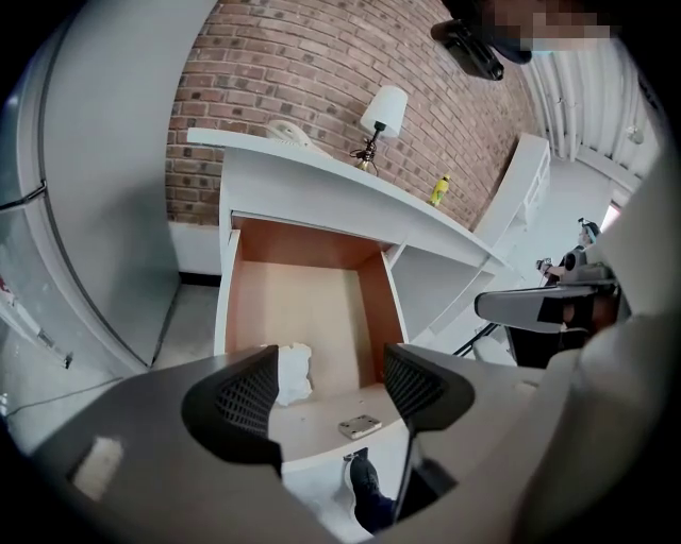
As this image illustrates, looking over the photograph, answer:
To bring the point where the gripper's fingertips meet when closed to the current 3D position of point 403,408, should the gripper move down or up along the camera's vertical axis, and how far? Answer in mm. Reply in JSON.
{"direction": "down", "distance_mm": 23}

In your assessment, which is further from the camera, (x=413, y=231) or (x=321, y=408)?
(x=413, y=231)

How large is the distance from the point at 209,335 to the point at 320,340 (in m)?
0.700

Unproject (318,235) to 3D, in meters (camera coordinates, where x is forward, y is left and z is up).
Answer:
(0.264, 0.030, 0.056)

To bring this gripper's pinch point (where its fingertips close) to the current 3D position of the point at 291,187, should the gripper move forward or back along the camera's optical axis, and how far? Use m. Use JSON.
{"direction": "forward", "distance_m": 0.075}

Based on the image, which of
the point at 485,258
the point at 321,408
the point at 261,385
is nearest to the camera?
the point at 261,385

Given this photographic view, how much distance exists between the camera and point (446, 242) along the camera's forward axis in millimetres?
356

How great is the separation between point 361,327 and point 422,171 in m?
0.943

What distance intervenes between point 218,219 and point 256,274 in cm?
56.9

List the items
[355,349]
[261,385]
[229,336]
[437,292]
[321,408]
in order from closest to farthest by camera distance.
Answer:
[261,385] < [229,336] < [321,408] < [355,349] < [437,292]

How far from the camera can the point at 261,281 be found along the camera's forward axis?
0.298 meters

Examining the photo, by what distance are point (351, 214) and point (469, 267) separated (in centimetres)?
66.2

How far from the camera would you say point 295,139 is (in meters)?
0.352

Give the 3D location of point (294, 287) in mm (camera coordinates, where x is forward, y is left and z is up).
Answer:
(322, 87, -39)

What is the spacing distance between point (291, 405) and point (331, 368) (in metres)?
0.098

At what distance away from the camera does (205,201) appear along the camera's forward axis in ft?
1.842

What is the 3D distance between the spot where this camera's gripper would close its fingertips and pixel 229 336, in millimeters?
168

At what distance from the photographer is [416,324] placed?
2.637 ft

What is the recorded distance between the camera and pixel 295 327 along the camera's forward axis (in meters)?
0.286

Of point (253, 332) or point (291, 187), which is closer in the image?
point (291, 187)

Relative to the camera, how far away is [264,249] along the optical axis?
0.908 feet

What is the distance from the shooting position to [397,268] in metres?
0.976

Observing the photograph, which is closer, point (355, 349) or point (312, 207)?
point (312, 207)

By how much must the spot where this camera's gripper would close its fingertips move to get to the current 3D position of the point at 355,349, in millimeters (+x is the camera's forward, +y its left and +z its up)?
(202, -32, -114)

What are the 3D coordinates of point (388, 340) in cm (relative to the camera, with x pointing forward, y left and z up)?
(28.7, -10.0, -13.9)

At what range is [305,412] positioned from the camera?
0.201 metres

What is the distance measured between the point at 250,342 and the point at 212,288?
29.38 inches
